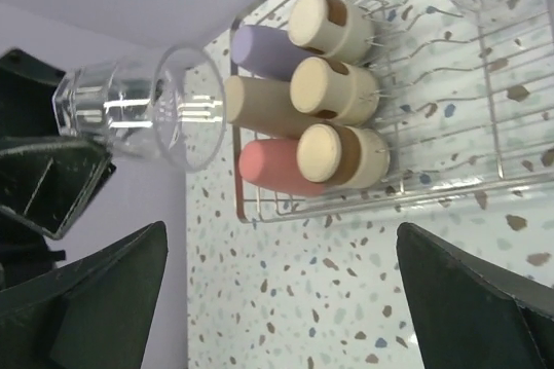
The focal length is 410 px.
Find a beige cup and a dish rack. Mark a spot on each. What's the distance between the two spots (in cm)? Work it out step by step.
Beige cup: pixel (334, 90), depth ≈ 44.5 cm
Dish rack: pixel (474, 118), depth ≈ 43.0 cm
Difference across the image ≈ 15.1 cm
Depth difference = 44.5 - 43.0 = 1.5 cm
Distance = √(difference across the image² + depth difference²) = √(15.1² + 1.5²) = 15.2 cm
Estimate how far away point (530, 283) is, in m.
0.09
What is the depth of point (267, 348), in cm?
66.3
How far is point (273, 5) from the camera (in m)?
0.71
